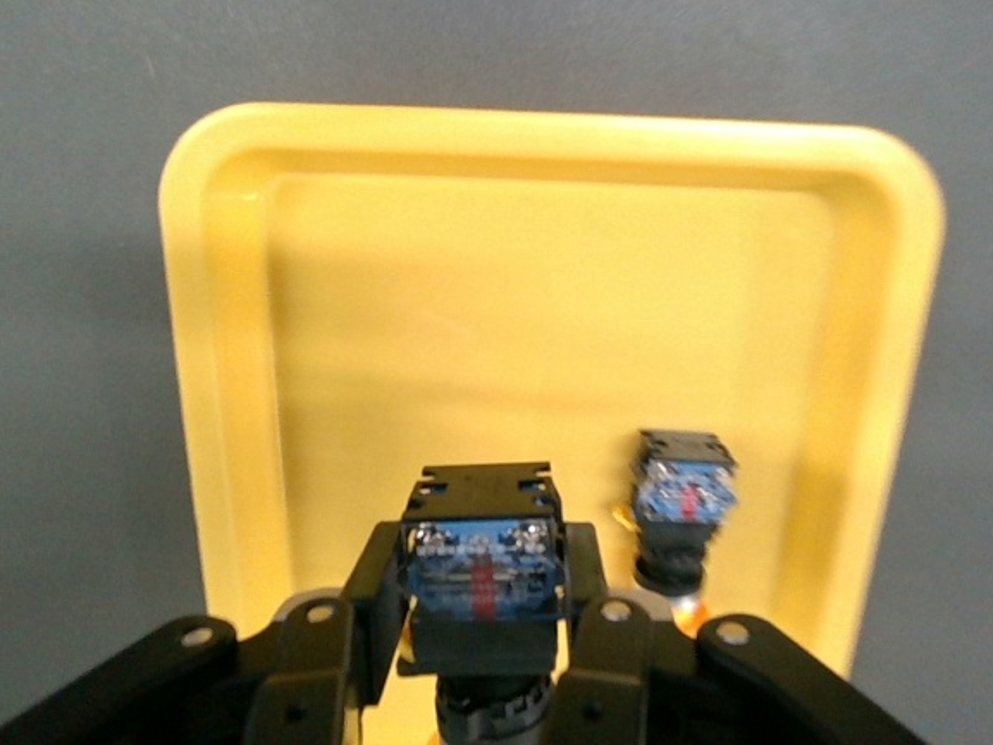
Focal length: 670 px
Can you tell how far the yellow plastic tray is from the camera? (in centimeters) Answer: It's 26 cm away.
